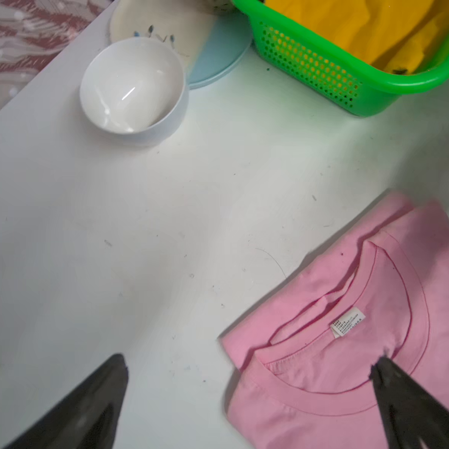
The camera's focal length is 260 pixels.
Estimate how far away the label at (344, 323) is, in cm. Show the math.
Real size ≈ 3.7 cm
Edge pixels: (333, 333), (361, 311)
Apparent size = √((361 - 333)² + (333 - 311)²) = 36 px
Distance = focal length × real size / apparent size = 260 × 3.7 / 36 = 26.7 cm
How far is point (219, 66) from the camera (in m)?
0.343
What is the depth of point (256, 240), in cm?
29.8
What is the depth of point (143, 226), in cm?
30.7
